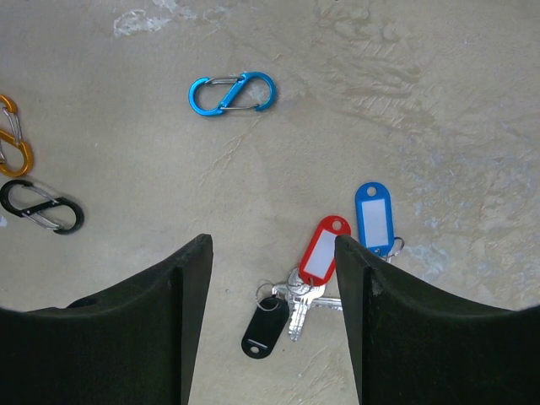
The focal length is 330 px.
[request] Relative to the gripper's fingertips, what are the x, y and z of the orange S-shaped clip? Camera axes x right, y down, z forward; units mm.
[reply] (-160, -57, 53)
